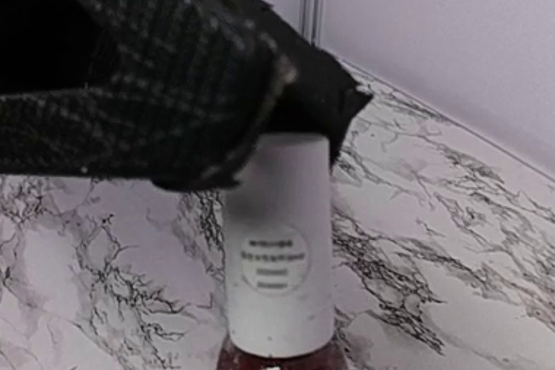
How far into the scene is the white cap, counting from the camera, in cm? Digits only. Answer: 6.4
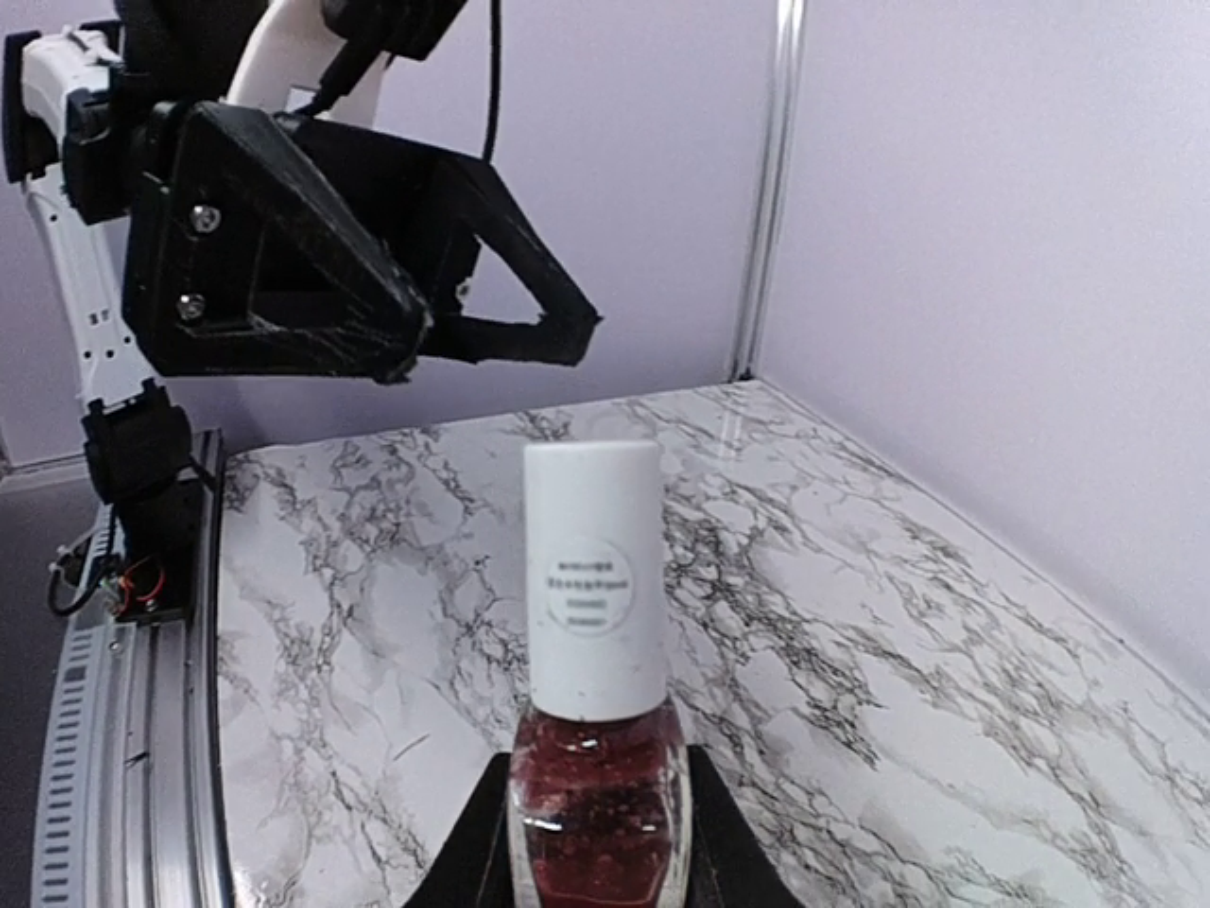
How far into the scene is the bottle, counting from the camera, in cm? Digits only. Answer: 6.5
